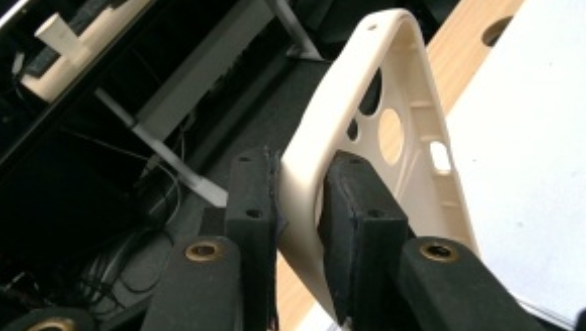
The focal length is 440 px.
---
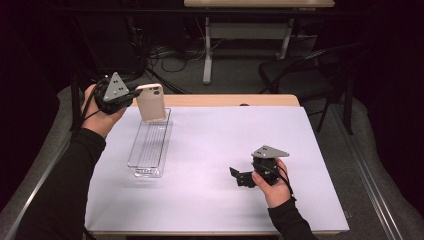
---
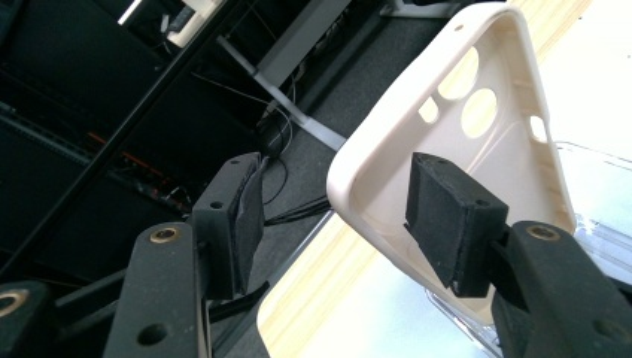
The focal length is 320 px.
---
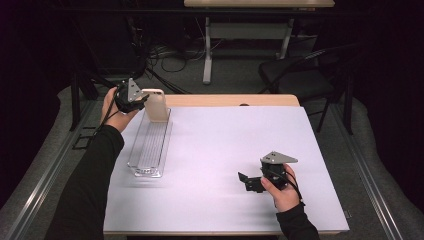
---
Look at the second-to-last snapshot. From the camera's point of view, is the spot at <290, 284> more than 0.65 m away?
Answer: no
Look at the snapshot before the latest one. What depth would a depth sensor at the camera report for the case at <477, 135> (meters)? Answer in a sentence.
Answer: The distance from the camera to the case at <477, 135> is 0.13 m.
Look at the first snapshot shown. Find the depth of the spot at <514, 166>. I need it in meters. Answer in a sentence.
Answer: In camera coordinates, the spot at <514, 166> has a depth of 0.36 m.
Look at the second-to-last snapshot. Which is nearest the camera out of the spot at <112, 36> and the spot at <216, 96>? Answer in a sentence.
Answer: Looking at the spot at <112, 36> and the spot at <216, 96>, what sits nearer the lens is the spot at <112, 36>.
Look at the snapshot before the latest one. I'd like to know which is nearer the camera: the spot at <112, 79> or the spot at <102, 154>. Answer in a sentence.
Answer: Weighing the spot at <112, 79> against the spot at <102, 154> for camera distance, the nearer is the spot at <102, 154>.
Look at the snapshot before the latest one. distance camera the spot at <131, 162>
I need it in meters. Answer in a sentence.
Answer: The estimated depth of the spot at <131, 162> from the camera is 1.62 m.
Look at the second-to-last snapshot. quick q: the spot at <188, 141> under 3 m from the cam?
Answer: yes
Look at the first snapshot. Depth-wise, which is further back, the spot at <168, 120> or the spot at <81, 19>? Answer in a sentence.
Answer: Given the spot at <168, 120> and the spot at <81, 19>, the farther one from the lens is the spot at <168, 120>.
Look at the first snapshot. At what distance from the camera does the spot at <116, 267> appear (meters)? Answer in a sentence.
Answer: From where the picture was taken, the spot at <116, 267> is about 1.73 m away.
